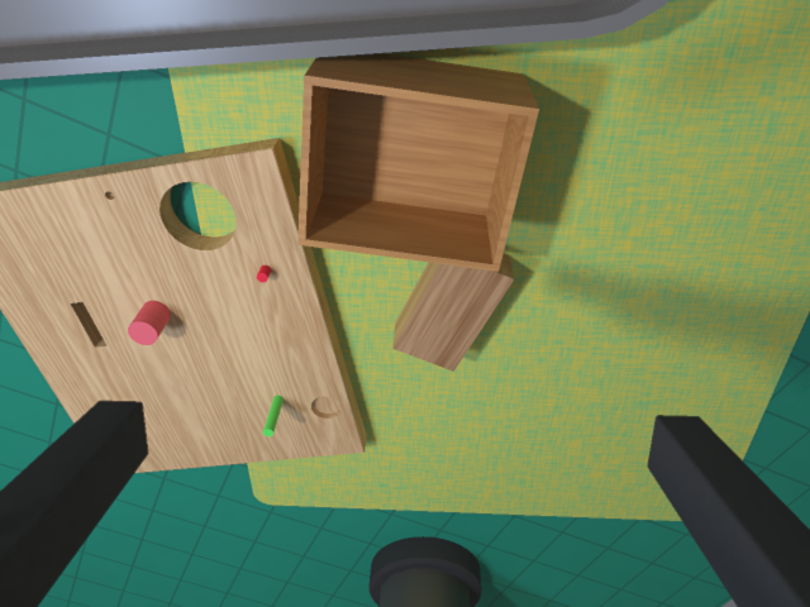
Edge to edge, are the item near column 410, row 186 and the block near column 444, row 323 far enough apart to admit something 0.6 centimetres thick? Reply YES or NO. YES
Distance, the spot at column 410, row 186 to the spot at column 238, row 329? 13.1 centimetres
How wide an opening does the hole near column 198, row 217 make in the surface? 3.9 centimetres
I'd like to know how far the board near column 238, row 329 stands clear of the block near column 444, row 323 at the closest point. 3.7 centimetres
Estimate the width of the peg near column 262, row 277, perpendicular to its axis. 0.6 centimetres
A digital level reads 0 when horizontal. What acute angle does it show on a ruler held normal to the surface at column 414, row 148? 90 deg
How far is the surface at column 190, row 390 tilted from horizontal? 0 deg
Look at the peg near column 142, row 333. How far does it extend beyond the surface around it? 2.1 centimetres
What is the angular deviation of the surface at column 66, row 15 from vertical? 90 deg
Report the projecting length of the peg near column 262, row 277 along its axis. 0.9 centimetres
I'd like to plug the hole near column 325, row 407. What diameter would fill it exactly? 1.9 centimetres
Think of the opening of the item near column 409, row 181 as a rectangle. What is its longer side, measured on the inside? 8.6 centimetres
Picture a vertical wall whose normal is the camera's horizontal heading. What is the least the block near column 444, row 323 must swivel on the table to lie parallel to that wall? 66 deg
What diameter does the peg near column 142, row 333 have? 1.6 centimetres
